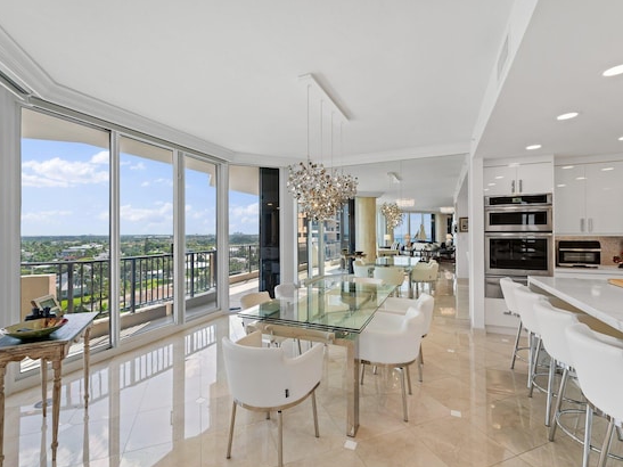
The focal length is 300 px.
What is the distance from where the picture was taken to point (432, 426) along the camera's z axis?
2198 mm

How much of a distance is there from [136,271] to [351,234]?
4.22m

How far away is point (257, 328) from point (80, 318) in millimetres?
1405

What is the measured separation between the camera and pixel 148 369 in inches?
126

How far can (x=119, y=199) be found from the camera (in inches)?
143

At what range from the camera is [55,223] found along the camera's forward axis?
321cm

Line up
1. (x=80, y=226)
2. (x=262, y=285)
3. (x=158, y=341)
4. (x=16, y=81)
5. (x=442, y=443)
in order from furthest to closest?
(x=262, y=285) → (x=158, y=341) → (x=80, y=226) → (x=16, y=81) → (x=442, y=443)

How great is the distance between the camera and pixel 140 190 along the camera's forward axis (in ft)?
13.1

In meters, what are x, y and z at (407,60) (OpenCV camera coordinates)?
(0.76, -1.38, 2.34)

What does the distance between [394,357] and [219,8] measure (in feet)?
8.65

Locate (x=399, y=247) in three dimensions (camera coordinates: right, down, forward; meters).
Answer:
(2.23, 0.35, 7.50)

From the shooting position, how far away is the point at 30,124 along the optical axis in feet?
9.86

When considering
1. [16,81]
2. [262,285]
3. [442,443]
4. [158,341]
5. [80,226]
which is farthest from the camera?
[262,285]

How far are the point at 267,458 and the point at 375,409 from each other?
37.4 inches

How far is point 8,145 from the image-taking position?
8.79 ft

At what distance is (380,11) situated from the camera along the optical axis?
1.80 metres

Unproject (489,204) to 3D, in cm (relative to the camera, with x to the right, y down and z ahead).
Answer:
(257, -42, 425)

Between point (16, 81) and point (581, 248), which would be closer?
point (16, 81)

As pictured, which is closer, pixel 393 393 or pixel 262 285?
pixel 393 393

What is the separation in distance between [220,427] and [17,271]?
7.73 feet

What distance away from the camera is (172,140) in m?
4.15

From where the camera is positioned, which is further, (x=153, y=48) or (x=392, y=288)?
(x=392, y=288)

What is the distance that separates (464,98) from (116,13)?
9.90 ft
